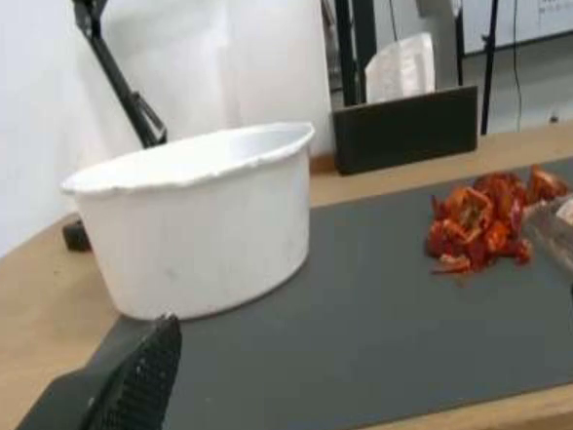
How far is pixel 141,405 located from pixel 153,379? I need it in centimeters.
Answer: about 0.6 cm
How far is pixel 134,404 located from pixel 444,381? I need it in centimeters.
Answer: about 19.8 cm
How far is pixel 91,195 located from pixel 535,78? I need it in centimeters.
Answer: about 305.2 cm
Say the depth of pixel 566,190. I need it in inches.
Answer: about 16.8 in
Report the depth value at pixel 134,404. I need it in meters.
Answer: about 0.096 m
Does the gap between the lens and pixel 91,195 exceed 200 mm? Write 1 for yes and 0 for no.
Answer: 1
